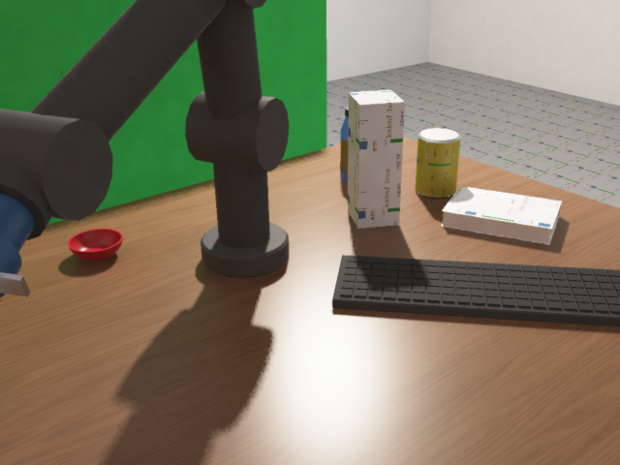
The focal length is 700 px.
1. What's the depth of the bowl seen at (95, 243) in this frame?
1.097 metres
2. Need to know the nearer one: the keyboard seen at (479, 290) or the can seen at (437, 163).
The keyboard
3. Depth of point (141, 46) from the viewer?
0.749 metres
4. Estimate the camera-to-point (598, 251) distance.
1.065 metres
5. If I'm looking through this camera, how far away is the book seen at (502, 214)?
1.125 metres
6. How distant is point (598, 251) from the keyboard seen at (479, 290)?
0.254 metres
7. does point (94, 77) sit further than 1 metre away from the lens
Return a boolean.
False
